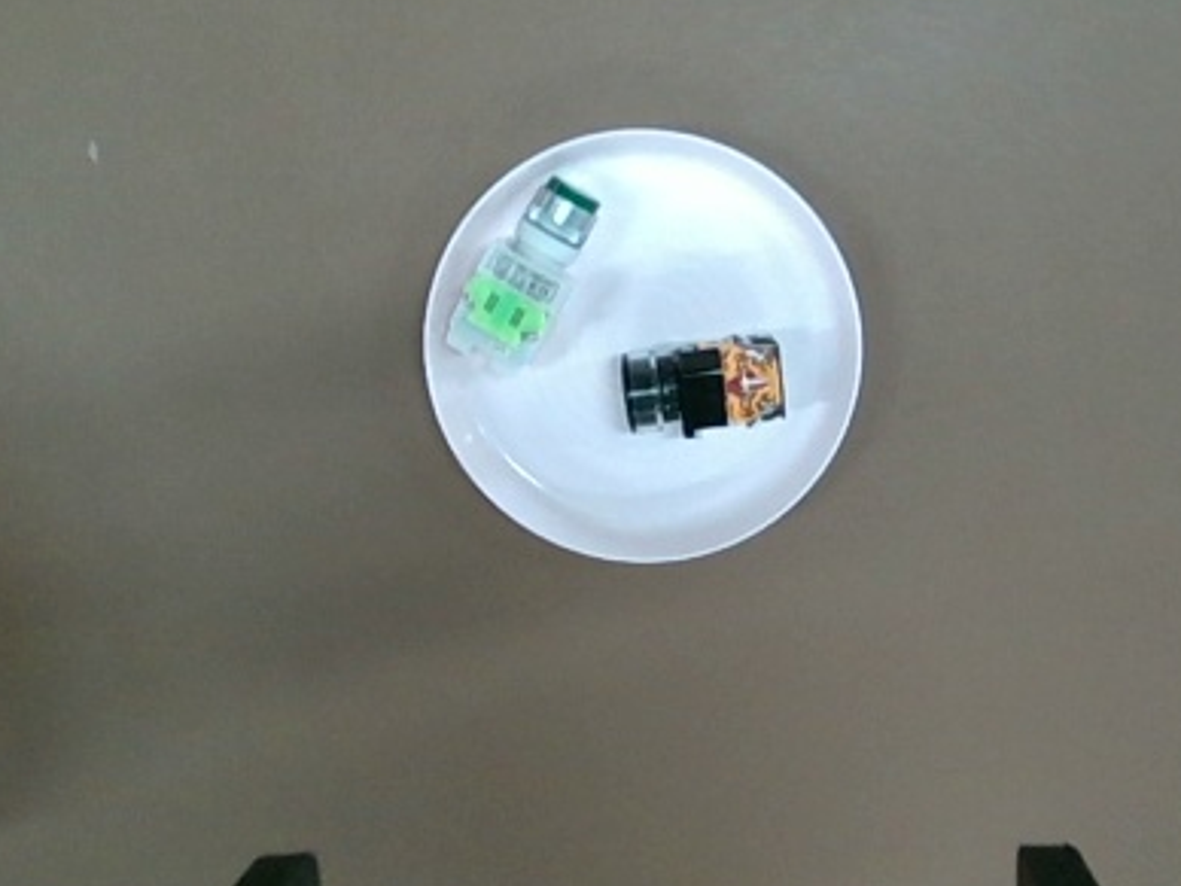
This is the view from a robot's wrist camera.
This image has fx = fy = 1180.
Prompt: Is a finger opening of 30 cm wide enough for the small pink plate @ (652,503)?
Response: Yes.

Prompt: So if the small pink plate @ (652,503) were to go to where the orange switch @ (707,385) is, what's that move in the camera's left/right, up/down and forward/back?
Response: Right 2.5 cm; up 5.1 cm; back 3.5 cm.

